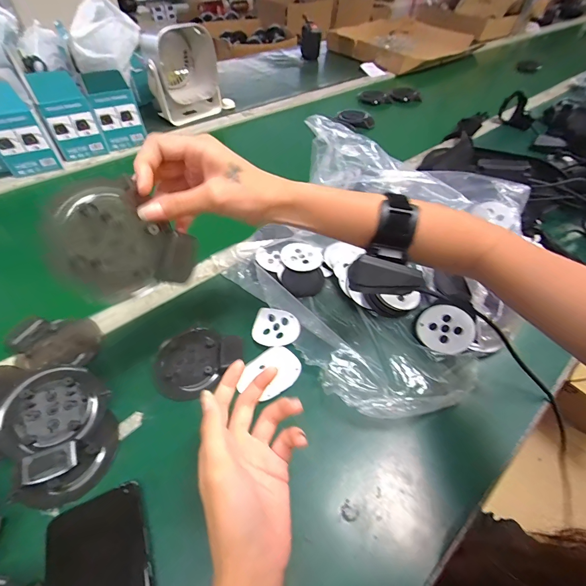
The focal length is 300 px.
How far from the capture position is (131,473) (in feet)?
0.942

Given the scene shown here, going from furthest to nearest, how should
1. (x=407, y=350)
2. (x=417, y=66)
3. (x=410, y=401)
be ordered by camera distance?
(x=417, y=66)
(x=407, y=350)
(x=410, y=401)

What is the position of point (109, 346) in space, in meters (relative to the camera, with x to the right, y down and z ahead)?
(-0.222, 0.064, 0.369)

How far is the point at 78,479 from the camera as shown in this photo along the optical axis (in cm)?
27.8

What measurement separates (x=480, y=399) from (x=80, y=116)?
2.735 feet

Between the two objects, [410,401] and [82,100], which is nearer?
[410,401]

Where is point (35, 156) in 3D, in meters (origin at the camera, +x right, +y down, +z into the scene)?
(-0.496, -0.264, 0.588)

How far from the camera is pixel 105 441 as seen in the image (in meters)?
0.301

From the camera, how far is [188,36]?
28.91 inches

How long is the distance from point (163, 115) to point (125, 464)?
0.784m

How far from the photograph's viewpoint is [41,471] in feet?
0.870

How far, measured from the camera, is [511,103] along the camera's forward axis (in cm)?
84.2

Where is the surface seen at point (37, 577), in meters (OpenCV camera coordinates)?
(-0.199, 0.222, 0.238)

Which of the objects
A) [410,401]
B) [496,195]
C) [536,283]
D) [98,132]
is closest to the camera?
[536,283]

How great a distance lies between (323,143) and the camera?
18.08 inches

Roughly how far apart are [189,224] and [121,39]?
560mm

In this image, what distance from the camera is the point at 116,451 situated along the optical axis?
299mm

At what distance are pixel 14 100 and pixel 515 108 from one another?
113.1cm

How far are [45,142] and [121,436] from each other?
1.949ft

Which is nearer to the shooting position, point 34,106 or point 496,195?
point 496,195

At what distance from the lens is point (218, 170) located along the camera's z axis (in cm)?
24.4

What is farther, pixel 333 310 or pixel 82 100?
pixel 82 100

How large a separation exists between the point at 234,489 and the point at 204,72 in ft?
2.916
